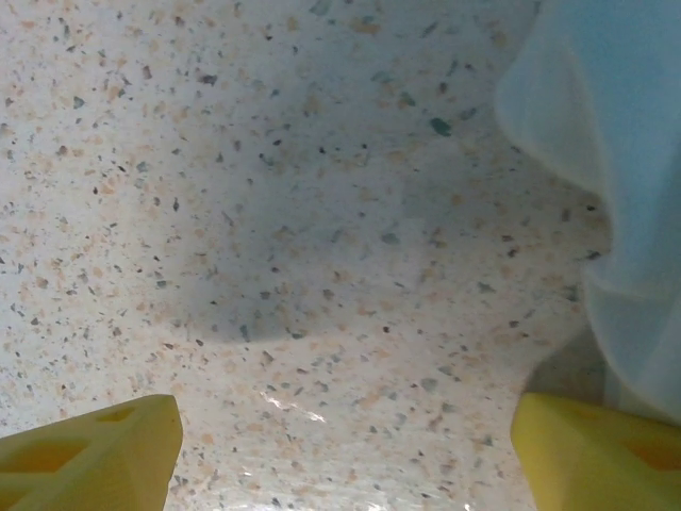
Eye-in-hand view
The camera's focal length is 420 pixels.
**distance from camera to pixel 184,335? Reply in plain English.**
That's 11.3 cm.

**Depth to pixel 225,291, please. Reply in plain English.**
10.7 cm from the camera.

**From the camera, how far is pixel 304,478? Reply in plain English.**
10.9 cm from the camera.

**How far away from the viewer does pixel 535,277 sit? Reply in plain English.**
Around 8.7 cm.

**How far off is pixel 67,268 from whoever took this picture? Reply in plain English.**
It's 12.0 cm away.

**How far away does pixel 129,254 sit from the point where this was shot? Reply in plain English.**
11.4 cm from the camera.

